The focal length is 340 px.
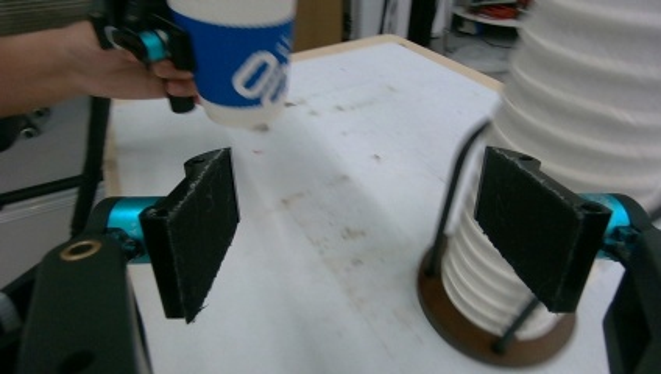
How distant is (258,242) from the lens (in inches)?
11.52

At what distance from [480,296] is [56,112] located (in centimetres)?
243.5

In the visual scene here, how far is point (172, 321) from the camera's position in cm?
24.0

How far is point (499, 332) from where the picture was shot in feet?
0.699

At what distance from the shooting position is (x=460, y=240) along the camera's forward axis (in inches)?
8.24

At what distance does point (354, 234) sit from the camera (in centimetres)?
29.8

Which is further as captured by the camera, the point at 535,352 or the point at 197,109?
the point at 197,109

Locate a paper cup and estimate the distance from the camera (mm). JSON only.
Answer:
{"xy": [234, 58], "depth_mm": 193}

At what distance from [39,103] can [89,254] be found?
1.145 feet

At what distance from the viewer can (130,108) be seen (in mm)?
482

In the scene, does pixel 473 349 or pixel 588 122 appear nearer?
pixel 588 122

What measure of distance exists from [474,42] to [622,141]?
2.800 metres

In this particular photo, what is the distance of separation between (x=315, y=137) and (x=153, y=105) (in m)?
0.254

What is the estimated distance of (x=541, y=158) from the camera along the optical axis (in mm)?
140

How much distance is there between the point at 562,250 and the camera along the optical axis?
0.247 ft

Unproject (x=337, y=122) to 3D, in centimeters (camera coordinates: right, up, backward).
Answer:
(0.9, 8.3, -44.0)

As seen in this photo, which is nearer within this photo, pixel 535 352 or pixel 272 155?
pixel 535 352

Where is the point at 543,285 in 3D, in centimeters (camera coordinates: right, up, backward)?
(5.2, -2.4, -8.2)
